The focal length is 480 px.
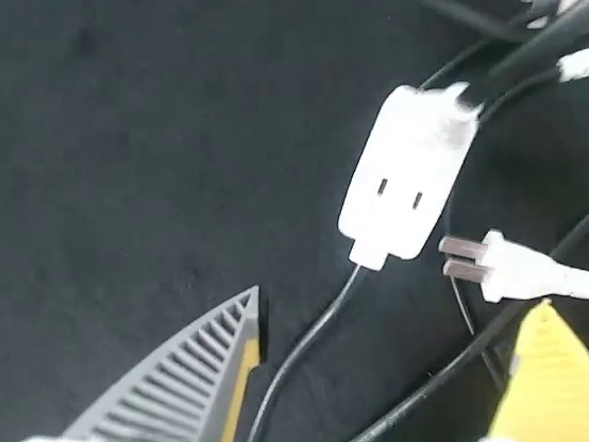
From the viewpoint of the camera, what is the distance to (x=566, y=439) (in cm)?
7.5

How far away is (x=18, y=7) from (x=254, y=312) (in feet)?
0.506

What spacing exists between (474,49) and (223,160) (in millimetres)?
97

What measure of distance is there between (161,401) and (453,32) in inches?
6.00

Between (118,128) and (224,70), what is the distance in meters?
0.045

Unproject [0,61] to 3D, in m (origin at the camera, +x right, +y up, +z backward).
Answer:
(-0.112, 0.061, -0.184)

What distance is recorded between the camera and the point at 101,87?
0.181 m

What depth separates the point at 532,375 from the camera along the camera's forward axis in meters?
0.088

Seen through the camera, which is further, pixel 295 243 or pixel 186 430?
pixel 295 243

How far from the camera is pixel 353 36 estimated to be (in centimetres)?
17.4

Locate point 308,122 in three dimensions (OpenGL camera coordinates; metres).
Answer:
(0.005, 0.036, -0.176)

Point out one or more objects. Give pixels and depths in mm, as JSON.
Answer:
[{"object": "plug", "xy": [514, 272], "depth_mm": 162}, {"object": "socket", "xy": [401, 179], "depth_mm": 155}, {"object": "prongs", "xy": [466, 271], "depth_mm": 163}]

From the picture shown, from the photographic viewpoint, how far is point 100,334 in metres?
0.186

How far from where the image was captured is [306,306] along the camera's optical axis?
179 millimetres

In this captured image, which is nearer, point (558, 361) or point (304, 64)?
point (558, 361)

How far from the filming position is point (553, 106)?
0.558 feet

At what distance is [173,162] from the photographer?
0.180 metres
